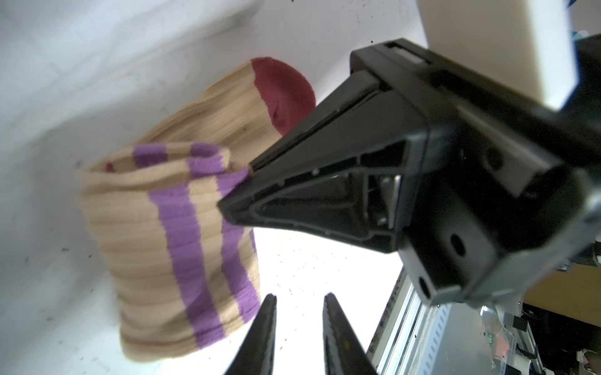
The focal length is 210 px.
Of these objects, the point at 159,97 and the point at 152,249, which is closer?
the point at 152,249

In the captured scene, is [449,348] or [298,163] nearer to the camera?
[298,163]

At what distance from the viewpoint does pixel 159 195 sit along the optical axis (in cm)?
7.7

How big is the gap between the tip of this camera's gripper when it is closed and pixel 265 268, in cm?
8.1

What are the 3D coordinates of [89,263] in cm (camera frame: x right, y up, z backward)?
(-11.1, -4.0, -11.1)

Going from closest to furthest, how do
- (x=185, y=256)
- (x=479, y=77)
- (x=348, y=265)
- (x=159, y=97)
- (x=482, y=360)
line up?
(x=479, y=77) < (x=185, y=256) < (x=159, y=97) < (x=348, y=265) < (x=482, y=360)

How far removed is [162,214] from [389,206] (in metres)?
0.09

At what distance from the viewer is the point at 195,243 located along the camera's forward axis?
89 mm

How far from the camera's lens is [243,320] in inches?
4.31

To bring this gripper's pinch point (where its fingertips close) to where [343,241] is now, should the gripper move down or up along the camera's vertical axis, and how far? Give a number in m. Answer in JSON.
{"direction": "up", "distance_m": 0.026}

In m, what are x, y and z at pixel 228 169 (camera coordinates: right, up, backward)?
(-0.029, 0.005, -0.085)

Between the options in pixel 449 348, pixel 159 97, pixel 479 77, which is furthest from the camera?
pixel 449 348

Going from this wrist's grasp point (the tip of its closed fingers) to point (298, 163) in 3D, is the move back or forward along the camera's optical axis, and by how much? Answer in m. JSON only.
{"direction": "back", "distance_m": 0.019}

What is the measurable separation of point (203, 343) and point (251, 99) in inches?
5.39

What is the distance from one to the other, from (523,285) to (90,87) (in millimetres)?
193

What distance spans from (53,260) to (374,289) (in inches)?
10.50

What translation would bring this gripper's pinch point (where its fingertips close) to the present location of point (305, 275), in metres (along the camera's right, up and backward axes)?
(0.006, -0.028, -0.097)

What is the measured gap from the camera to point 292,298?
7.20 inches

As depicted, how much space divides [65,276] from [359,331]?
0.25 metres

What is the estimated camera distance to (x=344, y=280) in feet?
0.72

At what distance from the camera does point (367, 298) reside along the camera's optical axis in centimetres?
24.1

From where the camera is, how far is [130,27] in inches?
4.58

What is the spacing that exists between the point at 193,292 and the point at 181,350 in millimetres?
24

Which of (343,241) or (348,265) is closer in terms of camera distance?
(343,241)

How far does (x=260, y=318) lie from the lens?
0.249 feet

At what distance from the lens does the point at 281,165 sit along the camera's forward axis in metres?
0.08

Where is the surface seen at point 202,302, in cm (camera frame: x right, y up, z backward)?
(-4.5, -5.2, -9.9)
